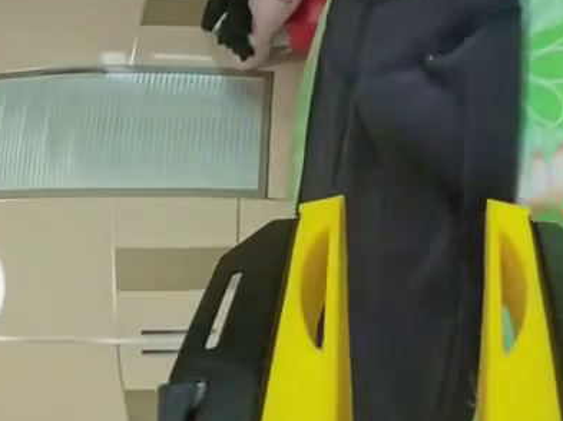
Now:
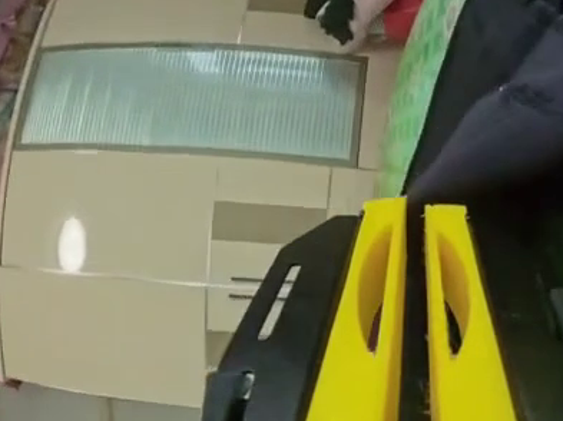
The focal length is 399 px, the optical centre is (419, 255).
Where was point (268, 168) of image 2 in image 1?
[175, 204]
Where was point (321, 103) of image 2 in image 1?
[227, 127]
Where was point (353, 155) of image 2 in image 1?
[261, 184]
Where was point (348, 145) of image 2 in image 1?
[257, 173]
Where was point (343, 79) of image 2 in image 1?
[248, 98]
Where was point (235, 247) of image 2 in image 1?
[143, 297]
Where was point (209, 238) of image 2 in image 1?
[114, 290]
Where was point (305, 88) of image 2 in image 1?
[210, 111]
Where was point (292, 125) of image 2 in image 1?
[198, 153]
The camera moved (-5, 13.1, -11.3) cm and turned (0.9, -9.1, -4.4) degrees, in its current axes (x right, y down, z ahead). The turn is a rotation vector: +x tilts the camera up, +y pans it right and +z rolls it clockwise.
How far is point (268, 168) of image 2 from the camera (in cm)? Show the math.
Same point in image 1: (175, 204)
Lens distortion: too large to triangulate
Estimated depth ≈ 157.0 cm
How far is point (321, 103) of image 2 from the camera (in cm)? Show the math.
Same point in image 1: (227, 127)
Lens distortion: too large to triangulate
Estimated depth ≈ 161.7 cm
